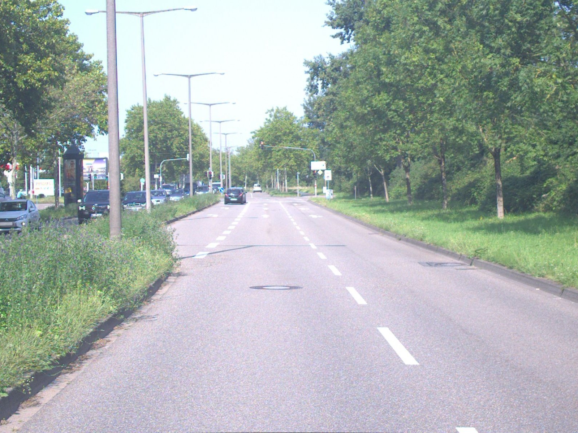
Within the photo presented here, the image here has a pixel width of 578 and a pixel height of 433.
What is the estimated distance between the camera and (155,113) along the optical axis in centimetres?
5829

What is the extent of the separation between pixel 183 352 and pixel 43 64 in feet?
150

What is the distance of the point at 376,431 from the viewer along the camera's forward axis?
7.95 metres

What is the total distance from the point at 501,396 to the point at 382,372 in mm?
1402

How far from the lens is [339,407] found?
28.9ft

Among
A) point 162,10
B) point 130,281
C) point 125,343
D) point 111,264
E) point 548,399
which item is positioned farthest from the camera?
point 162,10

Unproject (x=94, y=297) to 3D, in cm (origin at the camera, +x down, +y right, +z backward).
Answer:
(83, -202, -1284)

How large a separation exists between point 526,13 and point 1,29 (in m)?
20.6

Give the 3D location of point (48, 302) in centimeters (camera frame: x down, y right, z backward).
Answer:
(77, -214, -1103)

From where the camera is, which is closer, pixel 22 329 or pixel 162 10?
pixel 22 329

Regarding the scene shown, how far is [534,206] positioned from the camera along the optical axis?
166 feet

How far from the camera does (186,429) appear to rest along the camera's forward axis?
26.2 feet

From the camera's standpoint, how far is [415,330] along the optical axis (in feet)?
45.7

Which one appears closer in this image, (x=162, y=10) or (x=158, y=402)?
(x=158, y=402)

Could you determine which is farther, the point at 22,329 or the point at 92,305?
the point at 92,305

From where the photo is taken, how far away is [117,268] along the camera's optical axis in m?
14.1

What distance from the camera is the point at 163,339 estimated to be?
42.1 ft

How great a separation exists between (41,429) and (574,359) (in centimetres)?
557

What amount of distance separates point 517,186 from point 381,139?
991cm

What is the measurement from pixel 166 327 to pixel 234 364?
123 inches

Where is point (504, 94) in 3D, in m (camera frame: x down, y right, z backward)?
(-3.10, 5.48, -31.53)

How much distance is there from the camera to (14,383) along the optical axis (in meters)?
8.53

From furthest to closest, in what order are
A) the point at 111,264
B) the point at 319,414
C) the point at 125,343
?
the point at 111,264
the point at 125,343
the point at 319,414
